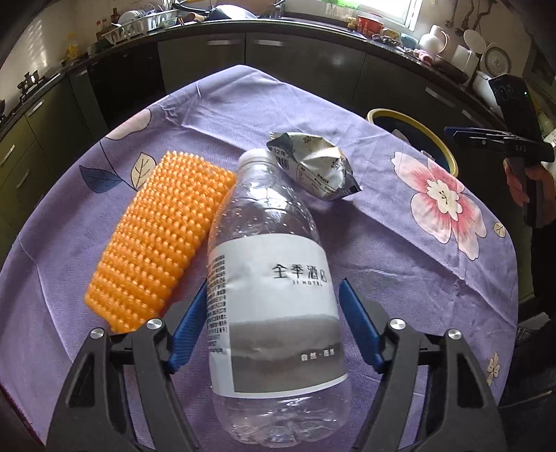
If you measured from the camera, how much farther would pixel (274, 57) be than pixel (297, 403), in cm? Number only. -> 52.0
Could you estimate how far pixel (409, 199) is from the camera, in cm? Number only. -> 19.5
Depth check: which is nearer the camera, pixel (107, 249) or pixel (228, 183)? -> pixel (107, 249)
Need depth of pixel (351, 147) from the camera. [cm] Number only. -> 22.5
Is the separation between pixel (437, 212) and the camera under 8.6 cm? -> No
